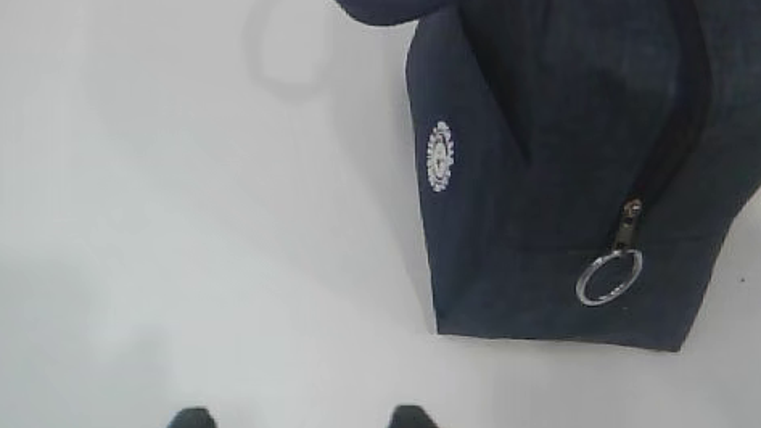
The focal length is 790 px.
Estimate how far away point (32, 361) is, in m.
0.379
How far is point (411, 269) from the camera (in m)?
0.412
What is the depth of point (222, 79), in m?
0.494
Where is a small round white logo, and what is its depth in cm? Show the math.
Location: (441, 155)
Opposite edges: (437, 192), (443, 121)
Apparent size = sqrt((443 - 437)**2 + (192 - 121)**2) = 71 px
Physical size ~ 3.5 cm
Distance = focal length * physical size / apparent size = 790 * 3.5 / 71 = 38.9 cm
